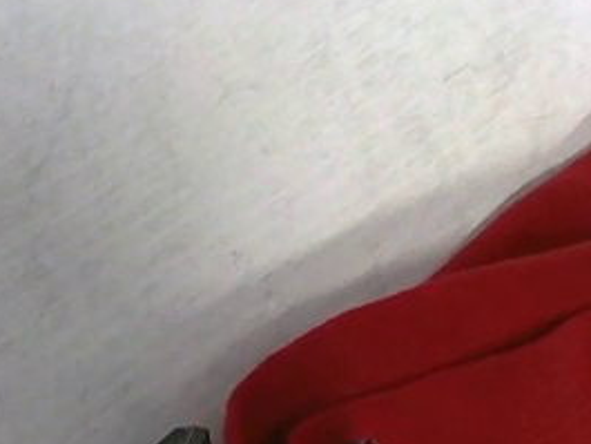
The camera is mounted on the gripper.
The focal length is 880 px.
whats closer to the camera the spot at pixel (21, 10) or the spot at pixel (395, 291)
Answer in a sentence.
Comparing the spot at pixel (21, 10) with the spot at pixel (395, 291), the nearer to the camera is the spot at pixel (21, 10).
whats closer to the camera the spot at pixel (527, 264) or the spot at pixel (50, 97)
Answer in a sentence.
Comparing the spot at pixel (527, 264) with the spot at pixel (50, 97), the nearer to the camera is the spot at pixel (50, 97).
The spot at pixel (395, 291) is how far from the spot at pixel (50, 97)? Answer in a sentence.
The spot at pixel (50, 97) and the spot at pixel (395, 291) sit about 7.4 cm from each other.
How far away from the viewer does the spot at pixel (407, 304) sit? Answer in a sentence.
The camera's distance to the spot at pixel (407, 304) comes out to 15.8 cm.
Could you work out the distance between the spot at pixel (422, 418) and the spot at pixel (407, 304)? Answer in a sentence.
The distance separating the spot at pixel (422, 418) and the spot at pixel (407, 304) is roughly 2.1 cm.
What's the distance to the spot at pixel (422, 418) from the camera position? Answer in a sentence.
The spot at pixel (422, 418) has a depth from the camera of 15.6 cm.
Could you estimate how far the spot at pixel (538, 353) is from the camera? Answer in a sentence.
Relative to the camera, the spot at pixel (538, 353) sits at a depth of 16.6 cm.
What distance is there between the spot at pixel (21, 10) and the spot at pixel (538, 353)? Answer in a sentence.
In the real scene, the spot at pixel (21, 10) and the spot at pixel (538, 353) are separated by 10.8 cm, point to point.
